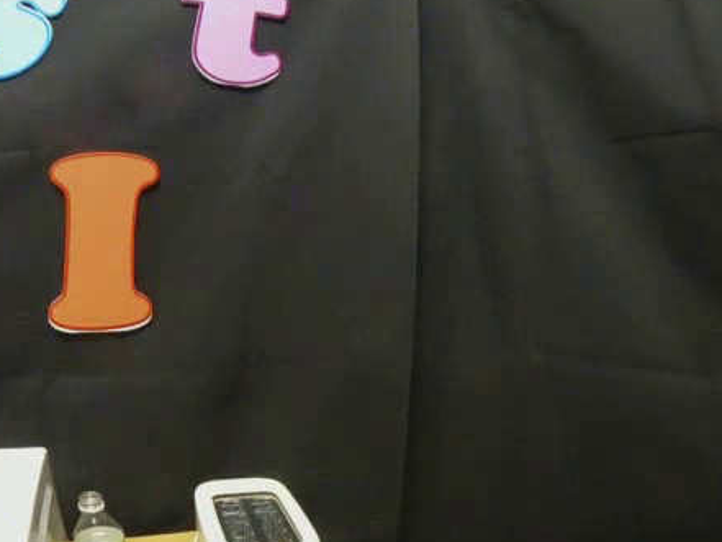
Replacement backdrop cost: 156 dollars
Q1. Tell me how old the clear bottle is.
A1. Can't tell from the photo.

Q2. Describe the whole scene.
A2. A black fabric backdrop fills most of the view, with colorful cutout letters attached to its left side. Along the bottom edge are part of a white boxy object, a clear bottle and a white toaster-like appliance.

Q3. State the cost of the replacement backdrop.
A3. The replacement backdrop costs 156 dollars.

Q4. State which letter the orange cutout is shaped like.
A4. A capital I.

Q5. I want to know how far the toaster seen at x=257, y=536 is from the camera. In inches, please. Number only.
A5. 20.1

